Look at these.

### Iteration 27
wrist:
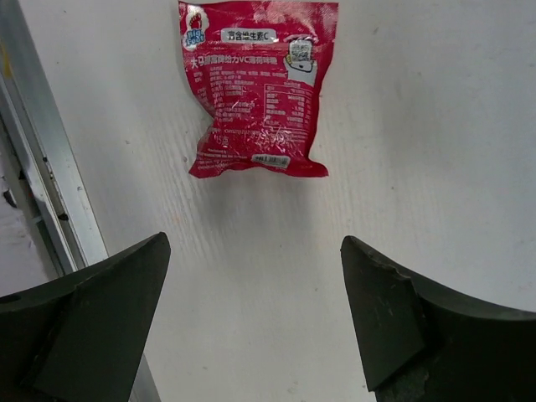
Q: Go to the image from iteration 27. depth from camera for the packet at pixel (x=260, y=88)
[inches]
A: About 7 inches.

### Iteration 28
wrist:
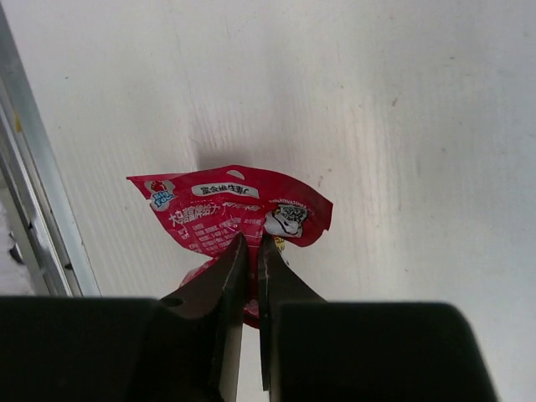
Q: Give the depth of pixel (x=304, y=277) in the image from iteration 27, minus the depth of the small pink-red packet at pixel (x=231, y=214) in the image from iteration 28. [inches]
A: 3 inches.
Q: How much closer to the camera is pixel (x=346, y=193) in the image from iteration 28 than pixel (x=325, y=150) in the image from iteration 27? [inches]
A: 1 inch.
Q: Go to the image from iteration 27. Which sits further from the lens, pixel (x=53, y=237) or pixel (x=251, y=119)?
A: Pixel (x=53, y=237).
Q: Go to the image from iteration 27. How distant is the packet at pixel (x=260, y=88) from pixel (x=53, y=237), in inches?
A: About 7 inches.
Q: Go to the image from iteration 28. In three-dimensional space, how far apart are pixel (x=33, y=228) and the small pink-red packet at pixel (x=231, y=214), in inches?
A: About 6 inches.
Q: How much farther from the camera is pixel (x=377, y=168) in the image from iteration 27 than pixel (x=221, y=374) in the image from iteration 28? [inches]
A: 5 inches.
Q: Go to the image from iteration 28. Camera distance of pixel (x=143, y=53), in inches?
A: About 7 inches.
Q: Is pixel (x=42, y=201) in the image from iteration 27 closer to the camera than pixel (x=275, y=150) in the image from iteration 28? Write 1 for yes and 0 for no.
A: 0
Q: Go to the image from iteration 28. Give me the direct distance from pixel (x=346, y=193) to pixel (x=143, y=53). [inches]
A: About 5 inches.
